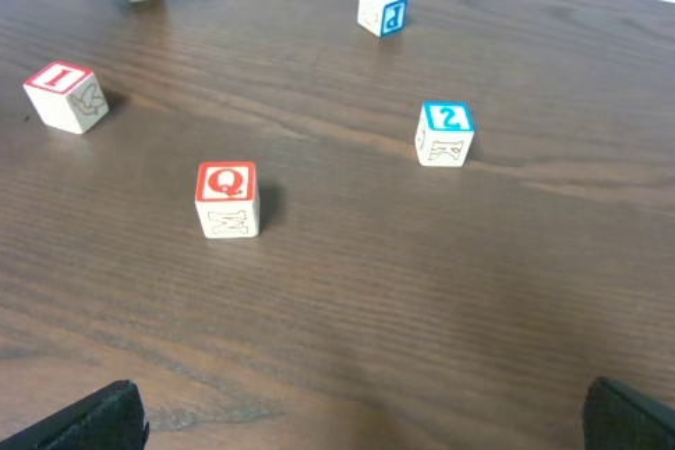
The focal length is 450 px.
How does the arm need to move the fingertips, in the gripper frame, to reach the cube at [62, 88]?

About 18 cm left, 5 cm up and 22 cm forward.

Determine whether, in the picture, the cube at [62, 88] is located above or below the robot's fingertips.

The cube at [62, 88] appears above the robot's fingertips in the picture.

